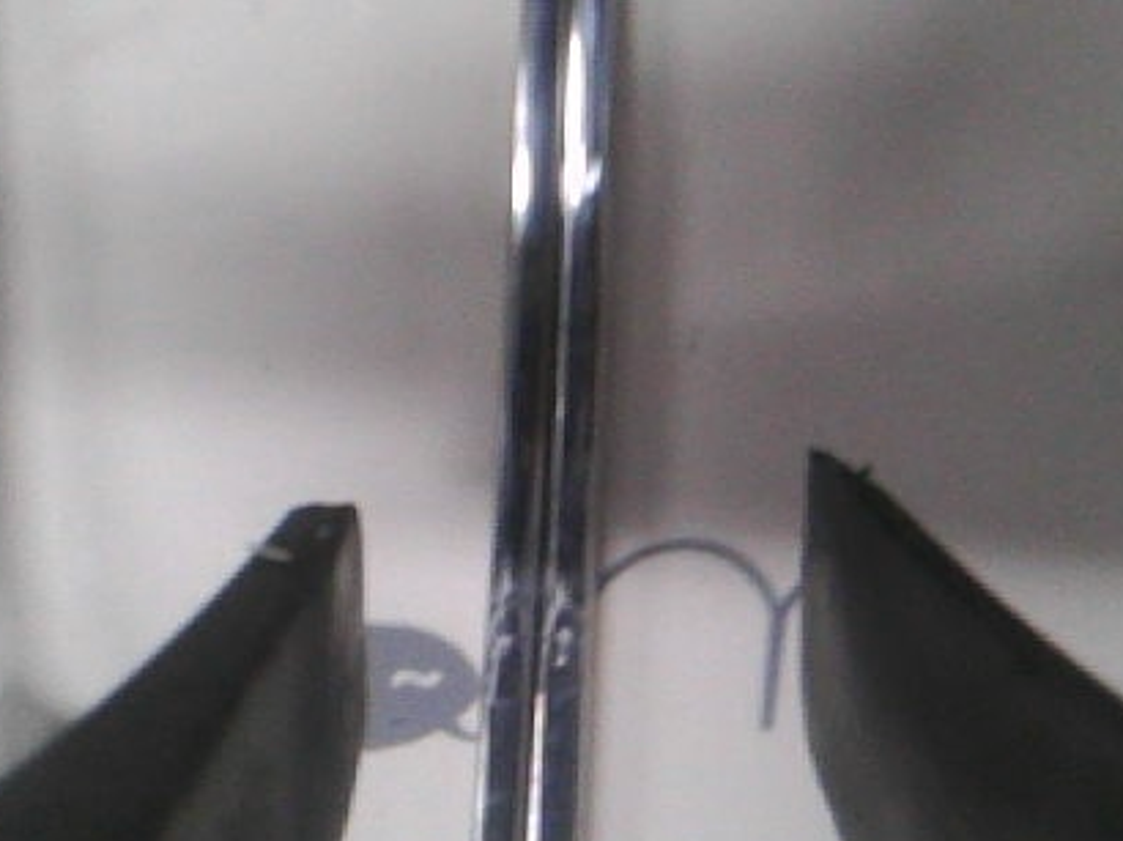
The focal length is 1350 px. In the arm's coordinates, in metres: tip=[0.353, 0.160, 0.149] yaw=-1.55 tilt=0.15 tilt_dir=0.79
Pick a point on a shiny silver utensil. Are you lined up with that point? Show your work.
Shiny silver utensil: at (538, 595)
Where the gripper would land: (627, 441)
Offset right in the picture ≈ -0.010 m
Offset up in the picture ≈ -0.019 m
Picture right, in the arm's axes = (cos(yaw), sin(yaw)) = (cos(-1.55), sin(-1.55)) = (0.021, -1.000)
Picture up, in the arm's axes = (-sin(yaw), cos(yaw)) = (1.000, 0.021)
Move = offset right · picture right + offset up · picture up = -0.010 · (0.021, -1.000) + (-0.019) · (1.000, 0.021) = (-0.019, 0.010) m
Target = tip + move = (0.353, 0.160) + (-0.019, 0.010) = (0.334, 0.170) m
Length of the move = √((-0.019)² + 0.010²) = 0.021 m
Lined up (within 0.02 m)? 0.021 ≥ 0.02, so no
